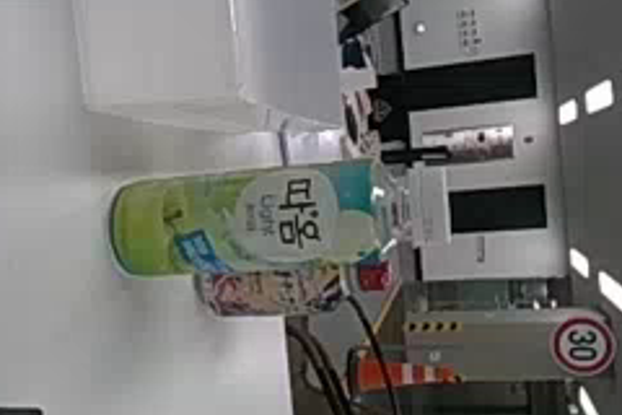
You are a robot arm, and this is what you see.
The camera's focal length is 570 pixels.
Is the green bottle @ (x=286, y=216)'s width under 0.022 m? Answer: no
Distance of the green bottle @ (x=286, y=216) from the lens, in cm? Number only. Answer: 29.6
